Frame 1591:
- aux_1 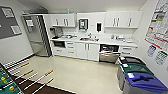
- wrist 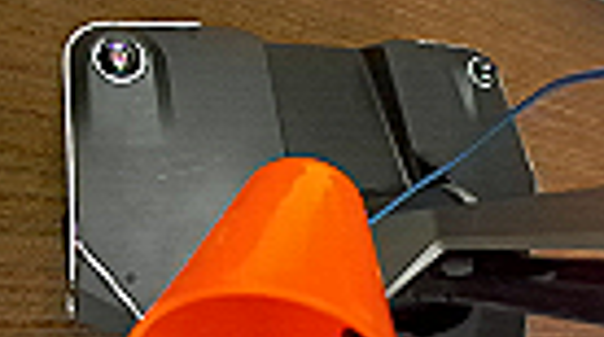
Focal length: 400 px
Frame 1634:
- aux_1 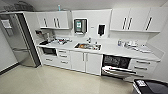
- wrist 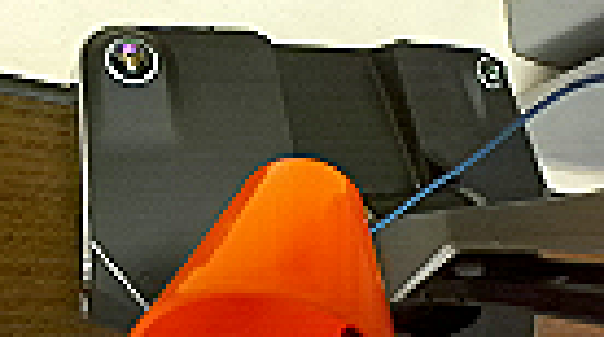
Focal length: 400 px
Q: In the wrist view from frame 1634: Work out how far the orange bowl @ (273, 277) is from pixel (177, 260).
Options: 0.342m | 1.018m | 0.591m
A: 0.342m
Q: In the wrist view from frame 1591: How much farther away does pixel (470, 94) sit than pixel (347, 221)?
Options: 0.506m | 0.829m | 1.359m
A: 0.506m
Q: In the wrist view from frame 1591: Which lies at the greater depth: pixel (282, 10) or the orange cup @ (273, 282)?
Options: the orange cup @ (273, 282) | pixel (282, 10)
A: pixel (282, 10)
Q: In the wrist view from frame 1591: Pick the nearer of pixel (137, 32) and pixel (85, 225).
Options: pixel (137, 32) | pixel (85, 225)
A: pixel (85, 225)
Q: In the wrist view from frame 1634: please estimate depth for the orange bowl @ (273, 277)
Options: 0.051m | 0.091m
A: 0.091m
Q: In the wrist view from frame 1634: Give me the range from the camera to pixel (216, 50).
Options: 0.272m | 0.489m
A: 0.489m
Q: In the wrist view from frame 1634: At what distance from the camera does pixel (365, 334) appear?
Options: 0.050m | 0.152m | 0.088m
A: 0.088m
